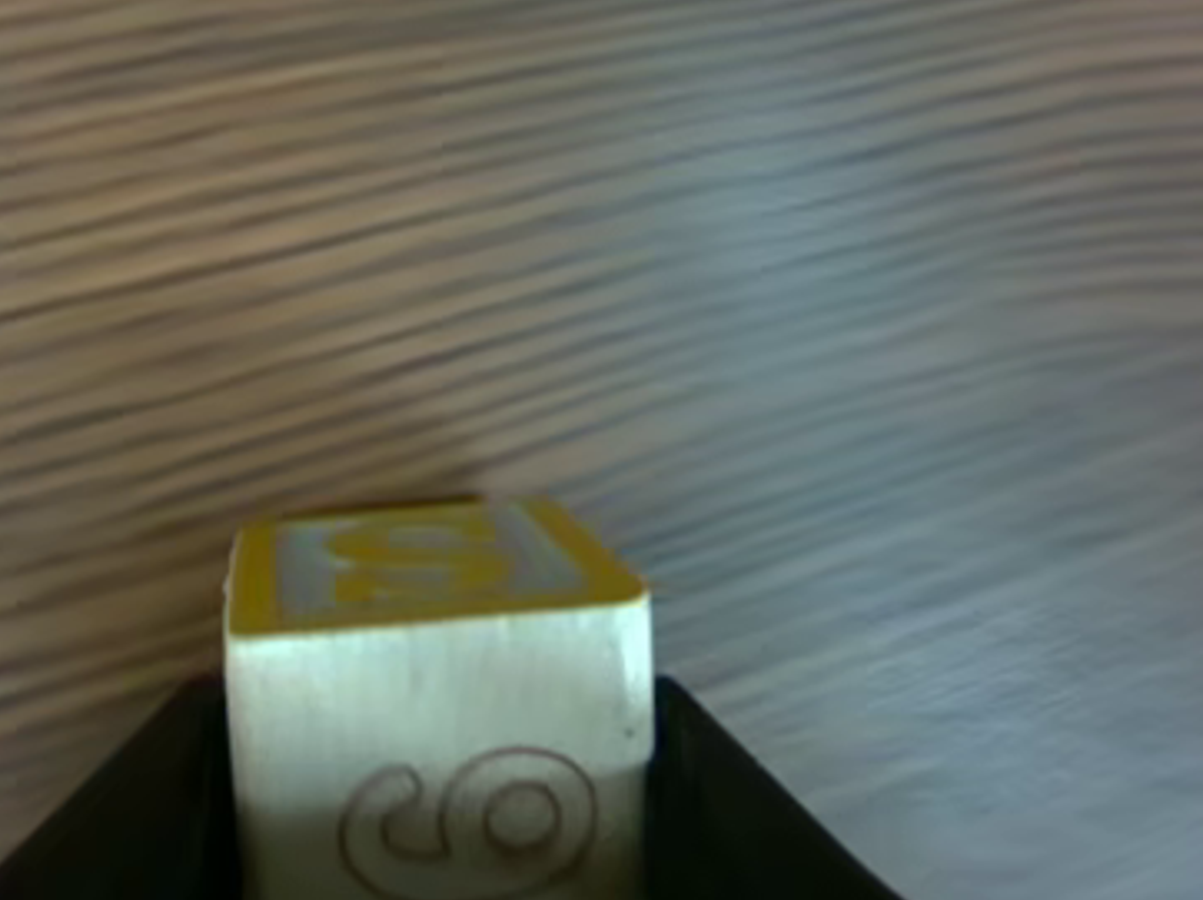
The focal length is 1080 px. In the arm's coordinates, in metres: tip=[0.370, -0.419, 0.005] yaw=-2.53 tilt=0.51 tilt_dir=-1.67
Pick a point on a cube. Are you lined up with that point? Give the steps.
Cube: pixel (443, 655)
Spot straight below the gripper: (436, 732)
Offset right in the picture ≈ -0.006 m
Offset up in the picture ≈ 0.014 m
Picture right, in the arm's axes = (cos(yaw), sin(yaw)) = (cos(-2.53), sin(-2.53)) = (-0.819, -0.574)
Picture up, in the arm's axes = (-sin(yaw), cos(yaw)) = (0.574, -0.819)
Move = offset right * picture right + offset up * picture up = -0.006 * (-0.819, -0.574) + 0.014 * (0.574, -0.819) = (0.013, -0.008) m
Target = tip + move = (0.370, -0.419) + (0.013, -0.008) = (0.383, -0.427) m
Length of the move = sqrt(0.013^2 + (-0.008)^2) = 0.015 m
Lined up (within 0.02 m)? 0.015 < 0.02, so yes
